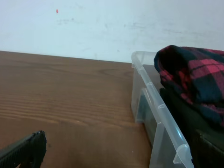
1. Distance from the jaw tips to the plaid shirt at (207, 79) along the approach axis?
0.104 meters
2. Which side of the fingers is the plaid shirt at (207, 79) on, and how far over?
Right by 0.118 meters
